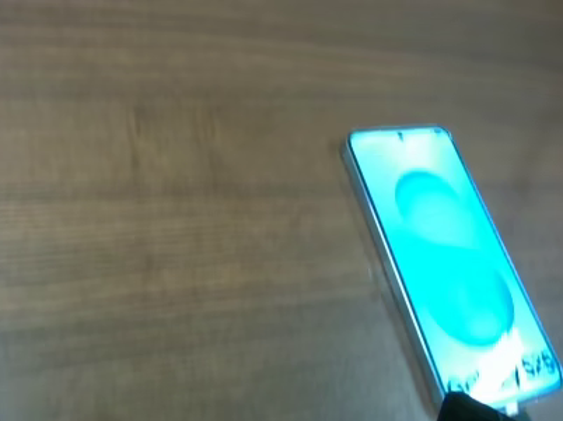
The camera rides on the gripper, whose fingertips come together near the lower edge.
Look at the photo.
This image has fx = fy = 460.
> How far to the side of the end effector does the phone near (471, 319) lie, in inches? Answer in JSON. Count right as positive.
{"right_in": 4.6}
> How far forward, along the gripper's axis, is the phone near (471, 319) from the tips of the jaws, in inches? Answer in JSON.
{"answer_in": 4.1}
